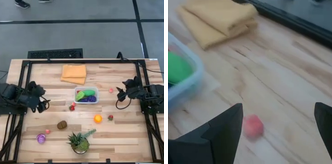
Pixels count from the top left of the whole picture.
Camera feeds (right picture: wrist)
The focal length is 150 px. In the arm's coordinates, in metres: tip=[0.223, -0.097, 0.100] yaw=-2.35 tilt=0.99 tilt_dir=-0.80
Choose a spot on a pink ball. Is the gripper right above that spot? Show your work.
Pink ball: pixel (253, 126)
Going straight down, the gripper lands at: (269, 147)
Offset right in the picture ≈ -0.023 m
Offset up in the picture ≈ 0.023 m
Picture right, in the arm's axes = (cos(yaw), sin(yaw)) = (cos(-2.35), sin(-2.35)) = (-0.703, -0.711)
Picture up, in the arm's axes = (-sin(yaw), cos(yaw)) = (0.711, -0.703)
Move = offset right × picture right + offset up × picture up = -0.023 × (-0.703, -0.711) + 0.023 × (0.711, -0.703) = (0.033, 0.000) m
Target = tip + move = (0.223, -0.097) + (0.033, 0.000) = (0.256, -0.097) m
Distance to move = √(0.033² + 0.000²) = 0.033 m
Lined up (within 0.02 m)? 0.033 ≥ 0.02, so no
